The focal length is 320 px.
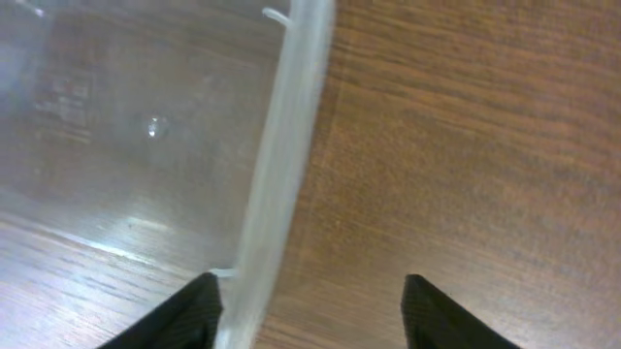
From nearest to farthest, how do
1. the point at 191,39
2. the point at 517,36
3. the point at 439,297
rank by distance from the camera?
the point at 439,297 → the point at 517,36 → the point at 191,39

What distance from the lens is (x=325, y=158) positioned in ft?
0.546

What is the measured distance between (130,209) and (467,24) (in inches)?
8.21

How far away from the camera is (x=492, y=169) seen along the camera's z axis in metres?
0.154

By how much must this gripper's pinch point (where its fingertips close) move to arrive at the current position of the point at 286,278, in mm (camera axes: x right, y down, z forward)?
(-11, 23, 79)

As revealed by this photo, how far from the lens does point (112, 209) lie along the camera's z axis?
0.188m

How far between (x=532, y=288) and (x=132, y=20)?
0.844ft

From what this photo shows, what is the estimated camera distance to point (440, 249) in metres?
0.160

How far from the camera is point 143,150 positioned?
0.182 m

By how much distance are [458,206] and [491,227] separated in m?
0.019

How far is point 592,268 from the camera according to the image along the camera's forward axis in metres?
0.150

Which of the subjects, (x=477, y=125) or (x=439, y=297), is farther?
(x=477, y=125)

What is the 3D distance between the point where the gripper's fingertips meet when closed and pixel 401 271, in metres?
0.086

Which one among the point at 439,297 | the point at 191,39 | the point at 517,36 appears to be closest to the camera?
the point at 439,297

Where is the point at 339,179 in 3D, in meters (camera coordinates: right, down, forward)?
(0.017, 0.003, 0.166)

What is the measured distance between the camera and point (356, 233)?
0.166 meters

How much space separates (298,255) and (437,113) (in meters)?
0.103

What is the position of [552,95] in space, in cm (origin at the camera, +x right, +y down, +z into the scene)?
(11.6, -3.7, 14.8)

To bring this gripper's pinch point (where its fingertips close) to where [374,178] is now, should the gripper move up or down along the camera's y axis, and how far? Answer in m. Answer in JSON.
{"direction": "up", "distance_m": 0.032}

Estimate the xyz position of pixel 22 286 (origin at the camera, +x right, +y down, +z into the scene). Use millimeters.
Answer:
(-184, 73, 202)

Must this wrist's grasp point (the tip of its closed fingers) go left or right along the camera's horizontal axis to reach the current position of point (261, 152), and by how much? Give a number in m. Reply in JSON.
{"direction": "left", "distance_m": 0.025}

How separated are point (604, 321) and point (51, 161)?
313mm

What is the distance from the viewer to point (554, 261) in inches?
5.99

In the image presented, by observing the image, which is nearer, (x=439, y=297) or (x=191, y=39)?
(x=439, y=297)

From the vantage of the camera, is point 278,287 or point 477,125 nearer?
point 477,125

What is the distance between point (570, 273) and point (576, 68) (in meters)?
0.098

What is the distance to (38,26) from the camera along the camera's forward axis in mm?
188
